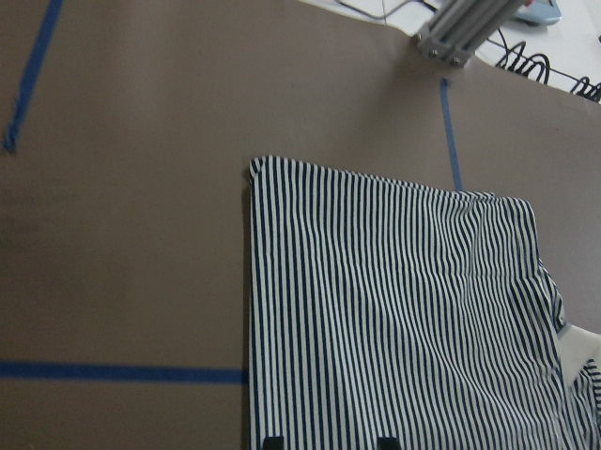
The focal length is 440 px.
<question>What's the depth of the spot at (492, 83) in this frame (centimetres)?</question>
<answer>55.3</answer>
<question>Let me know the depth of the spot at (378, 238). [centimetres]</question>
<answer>39.2</answer>
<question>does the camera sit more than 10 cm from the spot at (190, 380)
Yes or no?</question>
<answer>Yes</answer>
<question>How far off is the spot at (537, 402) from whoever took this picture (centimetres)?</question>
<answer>38.6</answer>
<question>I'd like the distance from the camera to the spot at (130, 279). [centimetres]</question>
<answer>30.0</answer>
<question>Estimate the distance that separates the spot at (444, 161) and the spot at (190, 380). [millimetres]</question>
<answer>335</answer>
